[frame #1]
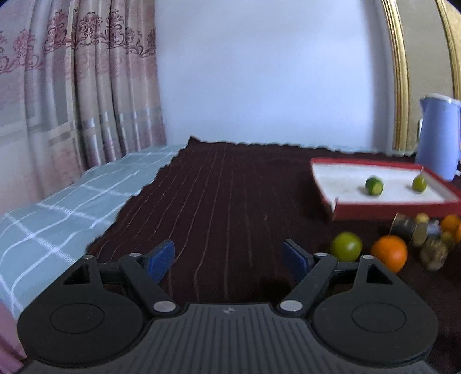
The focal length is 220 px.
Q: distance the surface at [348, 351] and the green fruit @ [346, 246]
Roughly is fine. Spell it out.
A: eighteen centimetres
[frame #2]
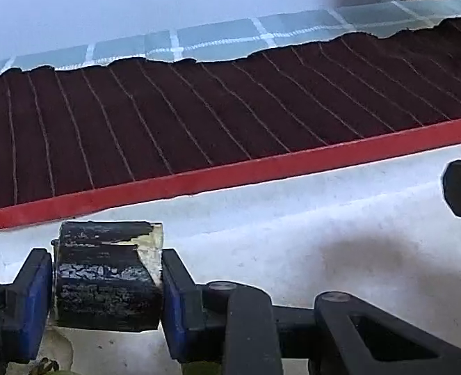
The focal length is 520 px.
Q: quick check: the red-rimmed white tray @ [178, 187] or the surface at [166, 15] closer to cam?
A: the red-rimmed white tray @ [178, 187]
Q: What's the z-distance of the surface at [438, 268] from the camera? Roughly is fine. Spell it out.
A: twenty-three centimetres
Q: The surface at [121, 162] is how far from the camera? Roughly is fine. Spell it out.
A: thirty-three centimetres
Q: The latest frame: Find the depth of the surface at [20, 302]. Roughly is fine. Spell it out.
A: ten centimetres
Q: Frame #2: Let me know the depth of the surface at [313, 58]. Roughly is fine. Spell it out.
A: forty-four centimetres
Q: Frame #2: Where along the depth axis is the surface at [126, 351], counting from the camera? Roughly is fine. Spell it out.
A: twenty-one centimetres
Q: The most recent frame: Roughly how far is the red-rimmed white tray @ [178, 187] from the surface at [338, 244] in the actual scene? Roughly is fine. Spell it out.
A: eight centimetres
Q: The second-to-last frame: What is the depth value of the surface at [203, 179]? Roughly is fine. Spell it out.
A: forty-six centimetres
